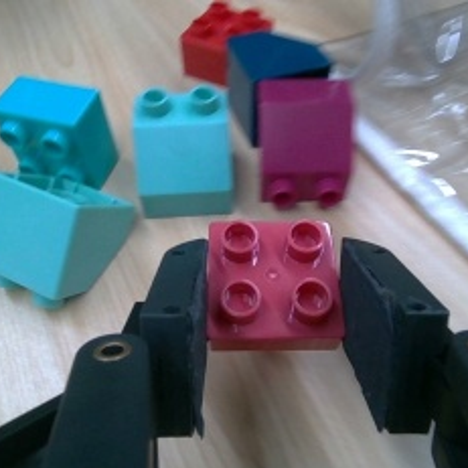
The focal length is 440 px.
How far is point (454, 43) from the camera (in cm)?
21.8
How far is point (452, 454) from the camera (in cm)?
6.5
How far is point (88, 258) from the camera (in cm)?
13.2
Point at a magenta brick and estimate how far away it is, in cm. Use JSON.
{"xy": [304, 138], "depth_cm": 14.6}
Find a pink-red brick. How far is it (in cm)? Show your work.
Pixel: (276, 284)
Endpoints: (275, 221), (275, 349)
Span in the image = 349 - 221 = 128 px
True span ≈ 2.7 cm
Distance from the camera = focal length * true span / span in the image = 440 * 2.7 / 128 = 9.3 cm
